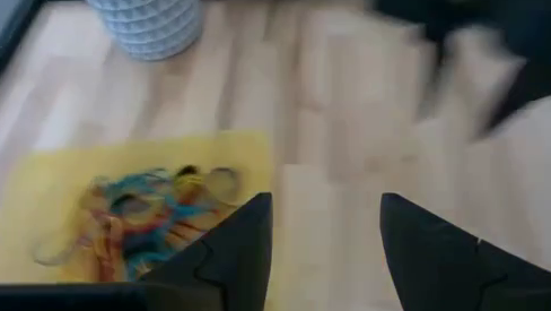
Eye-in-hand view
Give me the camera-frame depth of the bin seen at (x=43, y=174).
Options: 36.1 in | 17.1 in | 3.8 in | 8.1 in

17.1 in

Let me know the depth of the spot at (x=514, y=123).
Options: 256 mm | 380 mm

380 mm

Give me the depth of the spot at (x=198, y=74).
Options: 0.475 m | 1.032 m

0.475 m

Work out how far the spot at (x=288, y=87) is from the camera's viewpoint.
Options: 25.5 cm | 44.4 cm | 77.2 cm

44.4 cm

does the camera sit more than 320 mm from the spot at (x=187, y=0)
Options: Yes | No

Yes

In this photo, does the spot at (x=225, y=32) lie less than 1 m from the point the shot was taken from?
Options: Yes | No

Yes

